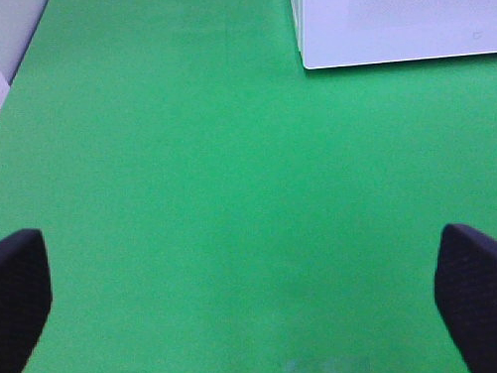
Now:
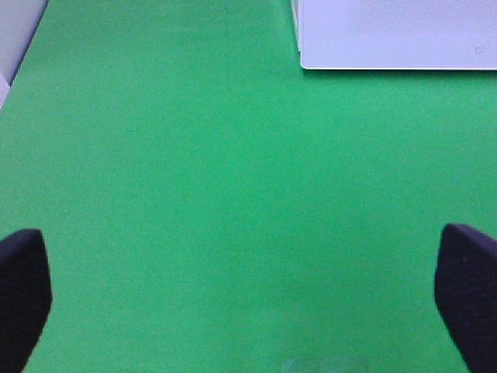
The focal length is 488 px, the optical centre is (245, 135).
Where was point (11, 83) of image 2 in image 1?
[11, 83]
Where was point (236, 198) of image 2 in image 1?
[237, 199]
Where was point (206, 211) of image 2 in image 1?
[207, 212]
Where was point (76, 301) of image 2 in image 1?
[77, 302]
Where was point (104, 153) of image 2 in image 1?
[104, 153]
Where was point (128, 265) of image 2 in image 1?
[128, 266]
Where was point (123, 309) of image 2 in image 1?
[123, 309]
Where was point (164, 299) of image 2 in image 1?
[164, 299]
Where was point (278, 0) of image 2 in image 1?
out of view
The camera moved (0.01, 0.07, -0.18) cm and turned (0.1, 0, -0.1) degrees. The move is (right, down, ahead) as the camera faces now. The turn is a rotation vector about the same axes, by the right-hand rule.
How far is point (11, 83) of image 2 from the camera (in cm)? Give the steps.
Same point in image 1: (11, 83)
Lens distortion: small
Corrected for the turn = (11, 83) rotated by (-0.1, 0, 0.1) degrees = (11, 83)
Parallax in x = 11 − 11 = 0 px, too small to triangulate
Depth ≈ 60.1 cm
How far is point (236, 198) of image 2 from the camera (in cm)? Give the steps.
Same point in image 1: (237, 199)
Lens distortion: small
Corrected for the turn = (237, 199) rotated by (-0.1, 0, 0.1) degrees = (237, 200)
Parallax in y = 200 − 198 = 2 px, too small to triangulate
Depth ≈ 44.7 cm
